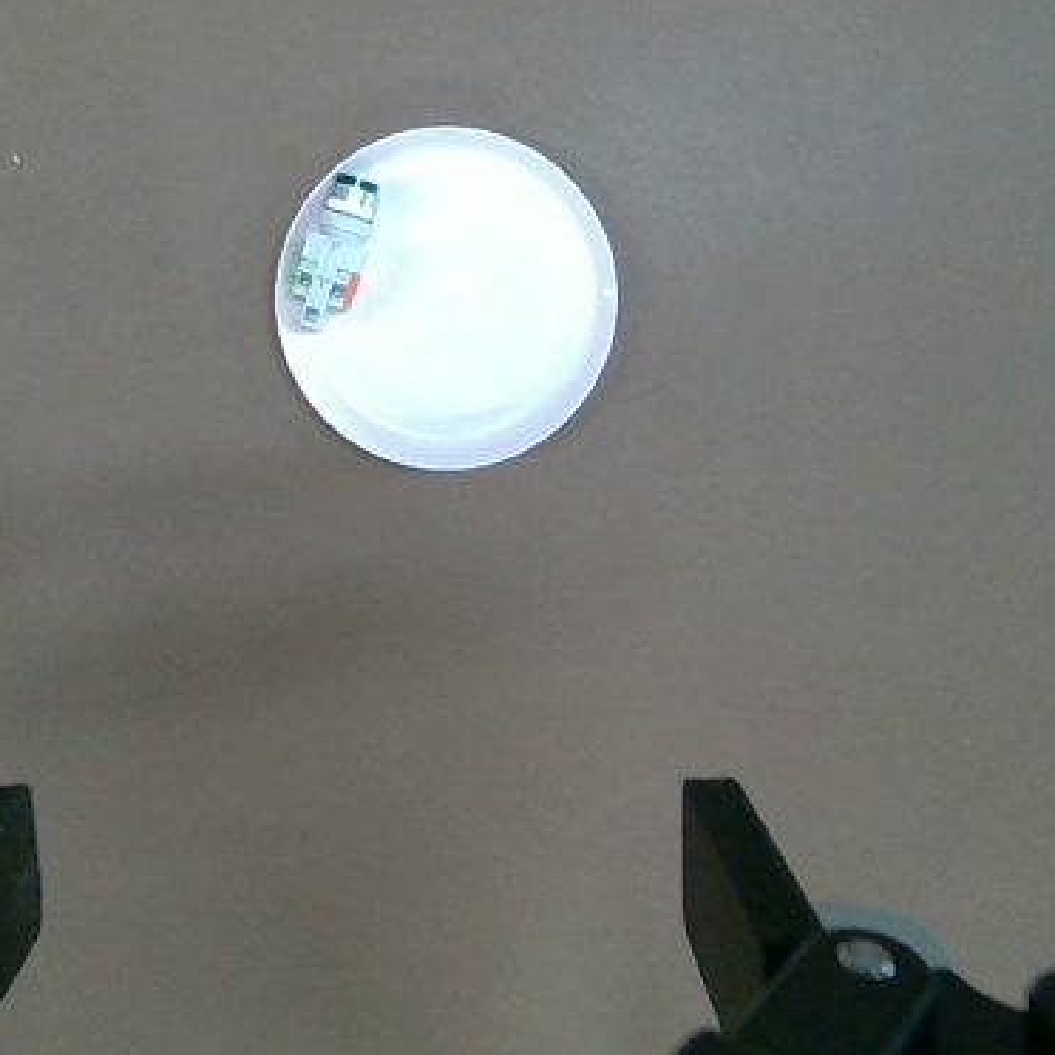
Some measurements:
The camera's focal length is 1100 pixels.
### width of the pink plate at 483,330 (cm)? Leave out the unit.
18.5

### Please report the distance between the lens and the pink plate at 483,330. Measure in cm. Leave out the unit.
60.8

